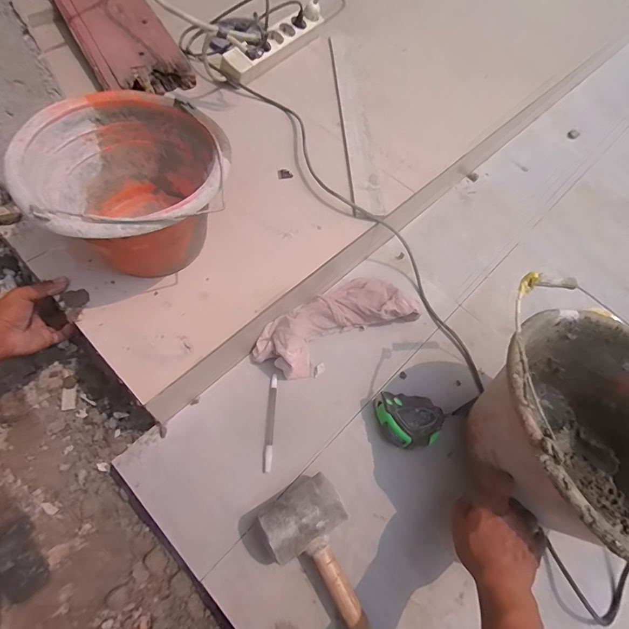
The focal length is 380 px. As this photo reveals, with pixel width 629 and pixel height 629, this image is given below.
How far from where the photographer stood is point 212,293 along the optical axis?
563 millimetres

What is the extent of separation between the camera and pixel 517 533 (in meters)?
0.418

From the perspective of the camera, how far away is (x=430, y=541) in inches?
20.53

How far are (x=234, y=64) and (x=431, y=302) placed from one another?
62.6 cm

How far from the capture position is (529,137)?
95.5 cm

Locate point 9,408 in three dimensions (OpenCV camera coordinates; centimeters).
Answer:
(-47.9, 14.8, 59.4)

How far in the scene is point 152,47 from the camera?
2.633ft

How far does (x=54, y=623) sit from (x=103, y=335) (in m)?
0.376

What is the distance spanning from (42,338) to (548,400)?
2.487 feet

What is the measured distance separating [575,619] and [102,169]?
35.44 inches

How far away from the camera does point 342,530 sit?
0.518 m

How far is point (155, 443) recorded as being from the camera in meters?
0.547

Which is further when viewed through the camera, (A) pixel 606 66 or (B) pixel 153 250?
(A) pixel 606 66

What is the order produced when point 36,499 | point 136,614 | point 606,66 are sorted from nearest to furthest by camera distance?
point 136,614 → point 36,499 → point 606,66

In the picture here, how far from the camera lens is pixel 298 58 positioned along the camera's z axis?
0.861 meters

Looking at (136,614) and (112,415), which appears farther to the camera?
(112,415)

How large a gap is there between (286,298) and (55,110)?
386mm

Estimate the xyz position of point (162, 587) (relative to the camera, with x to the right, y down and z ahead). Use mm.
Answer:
(-204, 364, 506)

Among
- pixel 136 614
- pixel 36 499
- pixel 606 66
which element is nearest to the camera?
pixel 136 614

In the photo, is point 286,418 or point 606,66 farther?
point 606,66

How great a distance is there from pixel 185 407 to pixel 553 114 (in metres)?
1.150

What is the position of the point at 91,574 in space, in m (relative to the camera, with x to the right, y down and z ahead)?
(-0.307, 0.358, 0.521)

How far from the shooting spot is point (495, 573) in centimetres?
37.1
